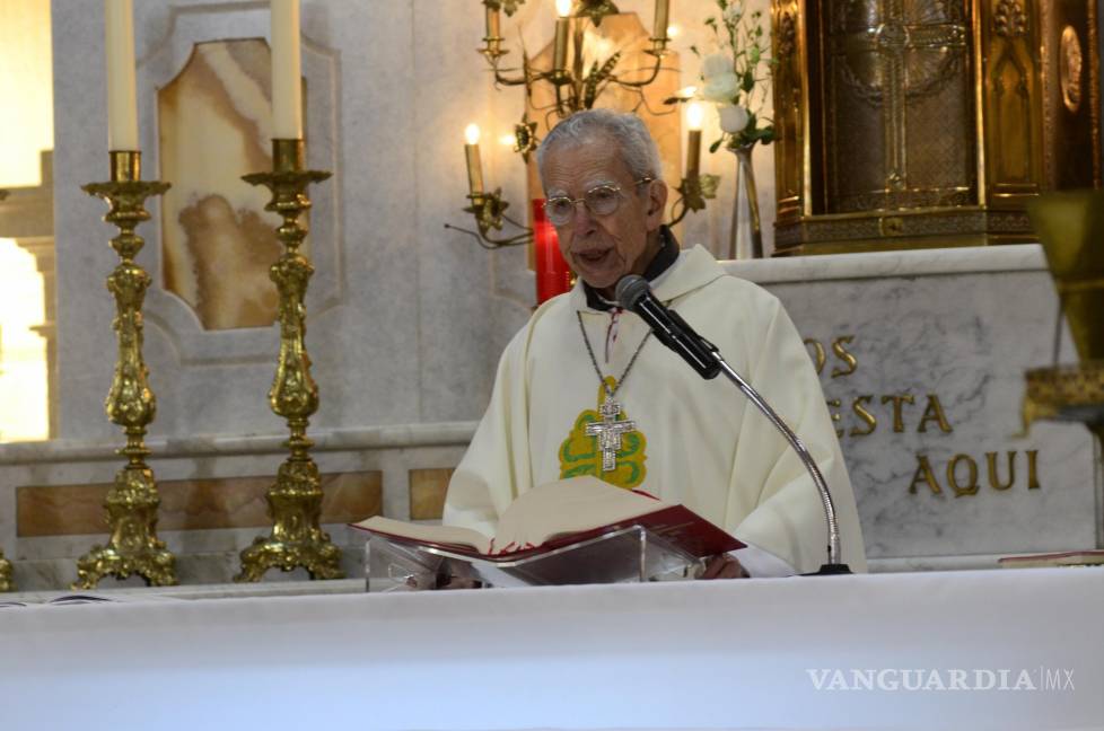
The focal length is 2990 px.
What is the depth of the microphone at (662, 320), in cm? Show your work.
Edge pixels: (620, 280), (719, 374)
Real size across the line of sight ≈ 18.4 cm
Size in the image = √((719 − 620)² + (374 − 280)²) = 137 px
Depth = focal length × real size ÷ size in the image = 2990 × 18.4 ÷ 137 = 401.6 cm
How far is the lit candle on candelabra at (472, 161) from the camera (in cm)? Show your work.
Edge pixels: (470, 123), (477, 197)
Real size across the line of sight ≈ 22.7 cm
Size in the image = √((477 − 470)² + (197 − 123)²) = 74 px
Depth = focal length × real size ÷ size in the image = 2990 × 22.7 ÷ 74 = 917.2 cm
